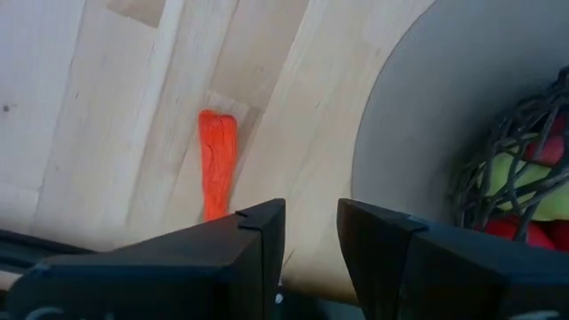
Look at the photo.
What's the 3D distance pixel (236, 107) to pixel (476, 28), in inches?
Around 8.3 inches.
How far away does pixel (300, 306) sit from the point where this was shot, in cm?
Looks like 26.2 centimetres.
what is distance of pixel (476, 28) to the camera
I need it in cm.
23.8 centimetres, roughly.
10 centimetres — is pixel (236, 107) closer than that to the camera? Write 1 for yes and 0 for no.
0
